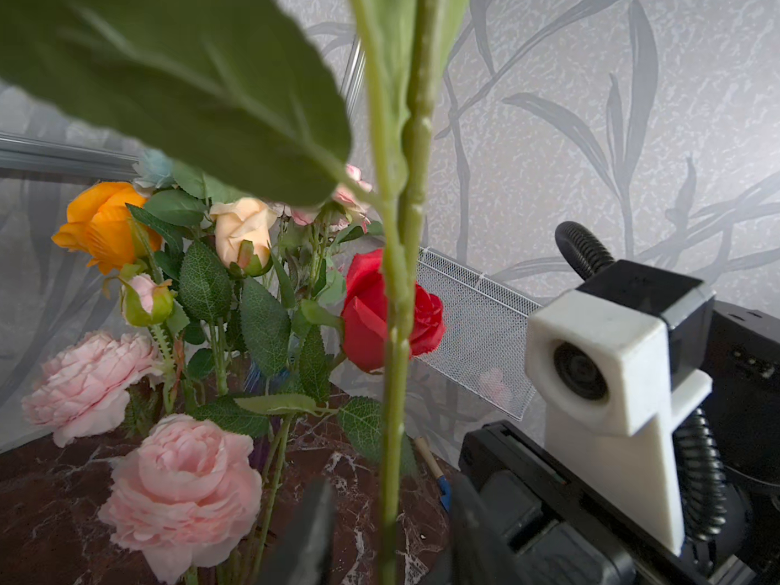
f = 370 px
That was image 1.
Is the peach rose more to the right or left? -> left
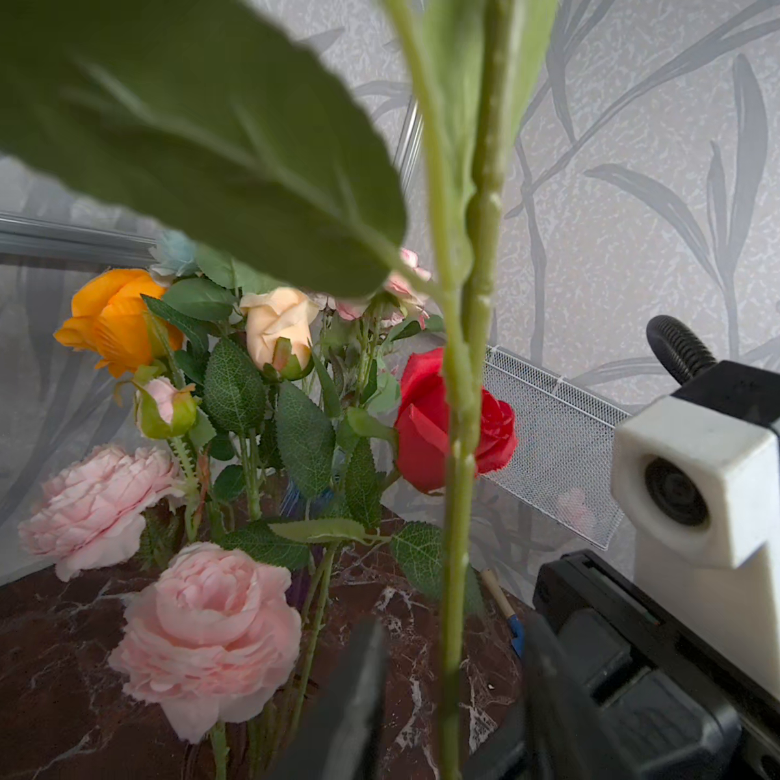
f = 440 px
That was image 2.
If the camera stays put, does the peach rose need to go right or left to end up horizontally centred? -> right
